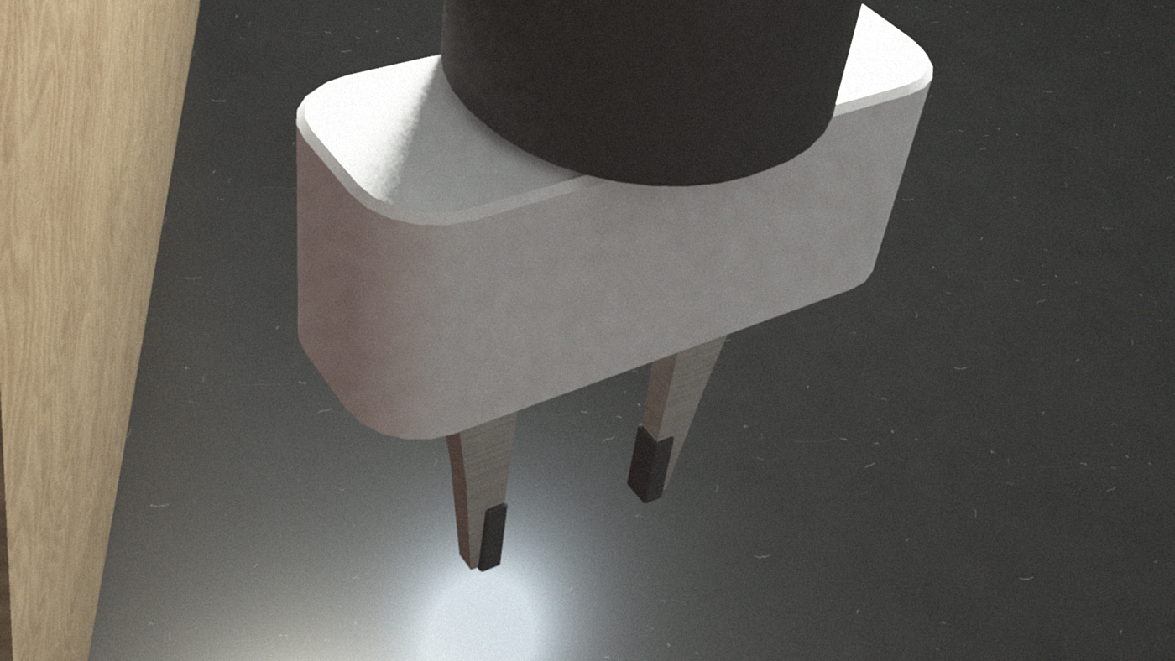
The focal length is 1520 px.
Order pixel (x=472, y=551) and pixel (x=694, y=71) by distance to the camera: which is closest?
Pixel (x=694, y=71)
From where this photo was taken, how far away is pixel (x=423, y=80) in mm?
278 mm
Camera-wise, pixel (x=741, y=259) or pixel (x=618, y=160), which is closer?
Pixel (x=618, y=160)
what depth is pixel (x=897, y=72) at
Give it in mm.
300 mm
Camera-to-pixel (x=465, y=311) range in mm?
263 mm
